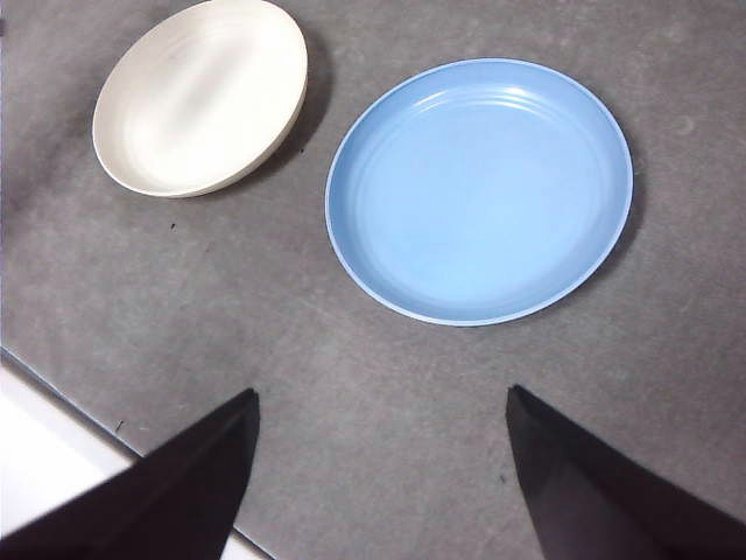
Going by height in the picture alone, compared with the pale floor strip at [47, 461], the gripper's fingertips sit higher.
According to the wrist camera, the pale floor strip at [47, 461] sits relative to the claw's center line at 19.0 centimetres down.
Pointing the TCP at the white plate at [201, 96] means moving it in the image up.
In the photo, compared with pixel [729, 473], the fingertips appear higher.
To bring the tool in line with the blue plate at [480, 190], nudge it right.
